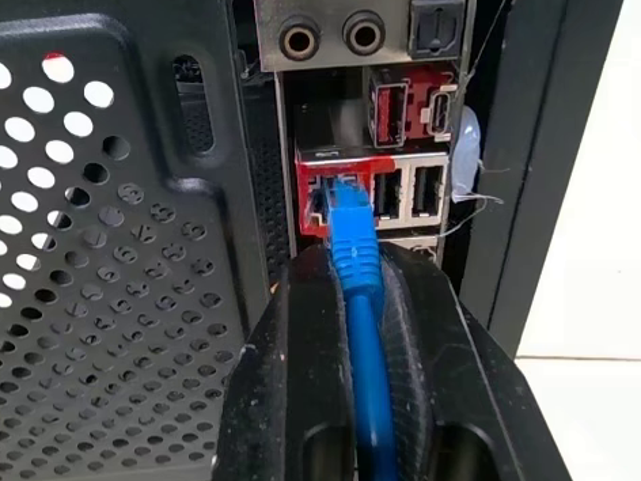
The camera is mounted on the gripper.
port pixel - (330, 197)
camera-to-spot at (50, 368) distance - 13.5 centimetres
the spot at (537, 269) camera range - 13.0 centimetres
